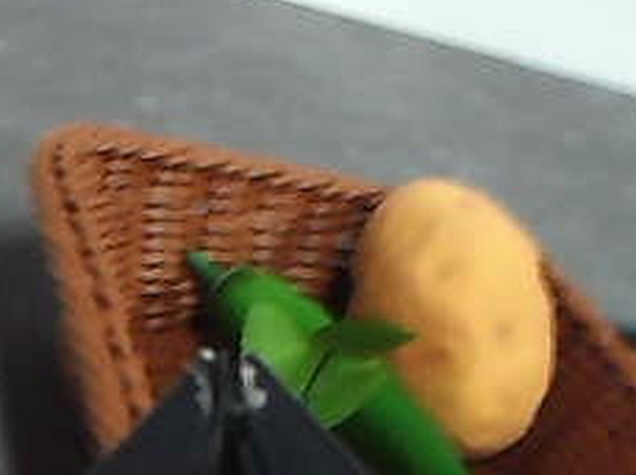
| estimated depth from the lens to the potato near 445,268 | 38.7 cm |
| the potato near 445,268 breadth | 7.8 cm |
